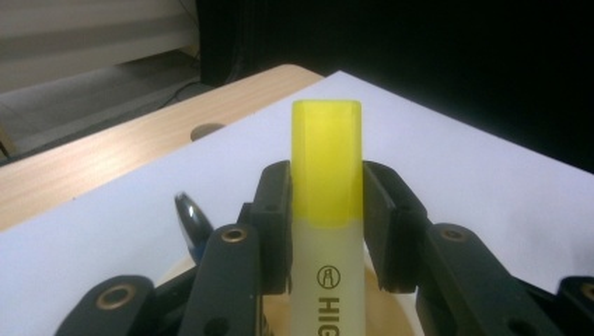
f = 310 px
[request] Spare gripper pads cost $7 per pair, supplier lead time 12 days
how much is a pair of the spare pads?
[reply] $7 per pair
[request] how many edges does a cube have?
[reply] A cube has 12 edges.
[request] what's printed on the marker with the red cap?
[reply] The cap is yellow; visible letters are "HIG".
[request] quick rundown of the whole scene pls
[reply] Dark gripper fingers sit on either side of an upright highlighter, with a dark pen standing to the left and a round tan item partly hidden behind. Below is a light wood table mostly covered by a white sheet or board. The background is very dark on the right, with grey floor at upper left.
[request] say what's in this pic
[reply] A black gripper is around a highlighter with a yellow cap, with a pen and a white-covered wooden table behind it.
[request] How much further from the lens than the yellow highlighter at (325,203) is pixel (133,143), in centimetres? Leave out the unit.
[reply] 24.0
